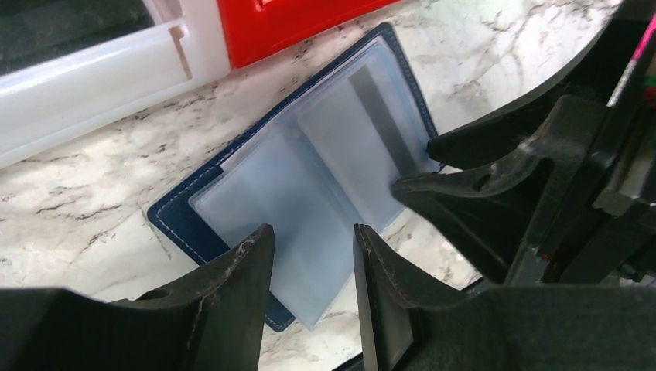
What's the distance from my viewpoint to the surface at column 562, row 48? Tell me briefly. About 266 mm.
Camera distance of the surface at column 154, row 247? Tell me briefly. Around 159 mm.
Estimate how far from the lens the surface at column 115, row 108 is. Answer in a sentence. I'd estimate 114 mm.
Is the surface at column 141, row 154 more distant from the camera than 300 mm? no
